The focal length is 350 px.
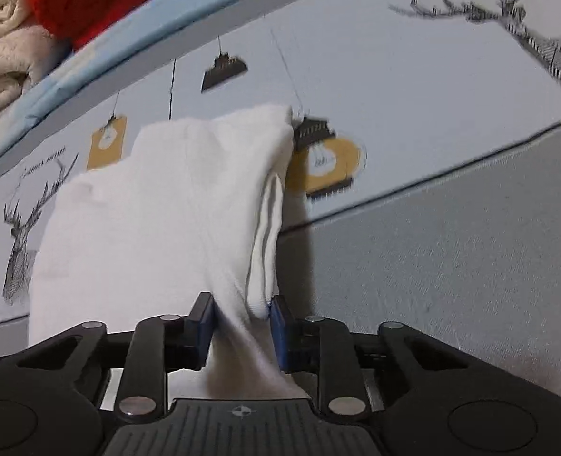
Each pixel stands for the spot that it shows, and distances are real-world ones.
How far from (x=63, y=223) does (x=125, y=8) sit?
1.904 ft

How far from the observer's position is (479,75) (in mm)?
233

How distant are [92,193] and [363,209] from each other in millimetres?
210

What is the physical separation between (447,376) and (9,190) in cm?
63.5

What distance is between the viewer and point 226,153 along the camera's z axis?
0.697 feet

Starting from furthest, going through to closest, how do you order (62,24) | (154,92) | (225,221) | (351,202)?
(62,24) → (154,92) → (351,202) → (225,221)

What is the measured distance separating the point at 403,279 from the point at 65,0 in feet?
2.547

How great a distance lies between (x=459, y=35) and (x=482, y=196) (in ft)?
0.559

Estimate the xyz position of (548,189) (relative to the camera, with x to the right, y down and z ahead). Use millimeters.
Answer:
(170, -22, 177)

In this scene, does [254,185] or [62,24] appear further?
[62,24]

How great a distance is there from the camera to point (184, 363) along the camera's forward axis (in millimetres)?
96

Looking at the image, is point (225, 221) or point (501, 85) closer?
point (225, 221)

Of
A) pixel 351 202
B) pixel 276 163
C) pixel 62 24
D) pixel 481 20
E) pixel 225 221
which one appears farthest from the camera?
pixel 62 24

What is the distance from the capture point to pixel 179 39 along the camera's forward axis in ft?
1.502

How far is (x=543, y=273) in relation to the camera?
0.159 metres

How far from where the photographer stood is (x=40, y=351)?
2.68 inches

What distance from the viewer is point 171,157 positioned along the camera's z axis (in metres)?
0.230

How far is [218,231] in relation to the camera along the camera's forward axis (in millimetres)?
178

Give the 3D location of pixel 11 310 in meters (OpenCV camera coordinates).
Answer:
(-0.311, 0.100, 0.321)

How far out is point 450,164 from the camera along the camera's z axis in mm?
212

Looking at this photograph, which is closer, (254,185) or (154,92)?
(254,185)

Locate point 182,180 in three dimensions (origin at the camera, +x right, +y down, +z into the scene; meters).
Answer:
(-0.060, -0.029, 0.211)

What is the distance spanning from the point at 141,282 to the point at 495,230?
0.207m
